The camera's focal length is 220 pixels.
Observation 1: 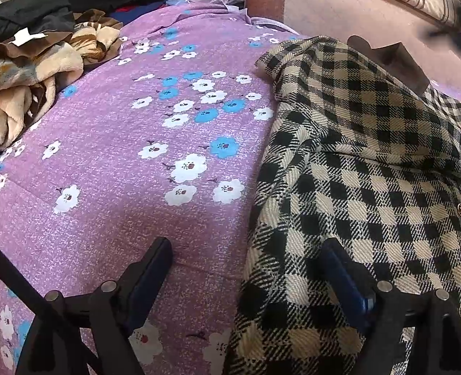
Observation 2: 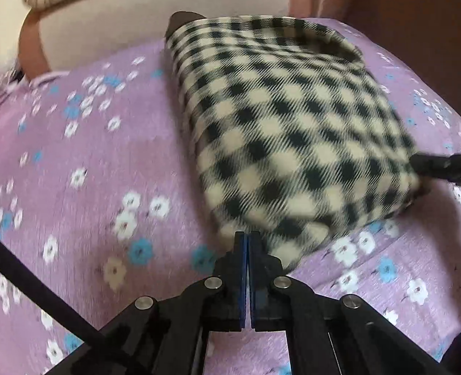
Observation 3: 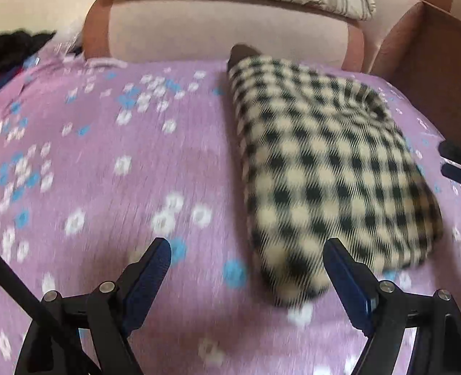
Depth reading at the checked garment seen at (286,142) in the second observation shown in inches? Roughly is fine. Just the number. 6
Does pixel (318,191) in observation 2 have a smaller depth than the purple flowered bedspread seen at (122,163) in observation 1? Yes.
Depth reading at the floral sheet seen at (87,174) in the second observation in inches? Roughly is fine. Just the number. 8
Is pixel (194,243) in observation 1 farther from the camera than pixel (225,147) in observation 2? No.
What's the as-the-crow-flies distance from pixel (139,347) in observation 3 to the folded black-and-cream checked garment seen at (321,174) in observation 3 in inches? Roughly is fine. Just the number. 8
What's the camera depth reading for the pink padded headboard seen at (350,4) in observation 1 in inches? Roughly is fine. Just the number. 12
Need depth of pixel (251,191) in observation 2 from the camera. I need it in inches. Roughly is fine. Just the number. 6
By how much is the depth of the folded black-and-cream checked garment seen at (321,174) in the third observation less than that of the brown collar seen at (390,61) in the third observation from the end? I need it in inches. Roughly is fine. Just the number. 3
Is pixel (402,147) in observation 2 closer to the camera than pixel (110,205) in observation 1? No.
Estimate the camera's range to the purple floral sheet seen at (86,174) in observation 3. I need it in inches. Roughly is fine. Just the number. 8
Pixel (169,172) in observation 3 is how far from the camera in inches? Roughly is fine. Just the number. 9
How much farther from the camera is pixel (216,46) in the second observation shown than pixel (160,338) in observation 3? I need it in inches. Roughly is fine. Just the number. 3
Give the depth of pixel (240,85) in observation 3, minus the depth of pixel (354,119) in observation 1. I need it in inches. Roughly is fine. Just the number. 4
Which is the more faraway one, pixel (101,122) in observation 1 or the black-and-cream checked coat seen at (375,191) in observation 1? pixel (101,122) in observation 1
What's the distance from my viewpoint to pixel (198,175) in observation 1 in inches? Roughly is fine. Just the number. 6
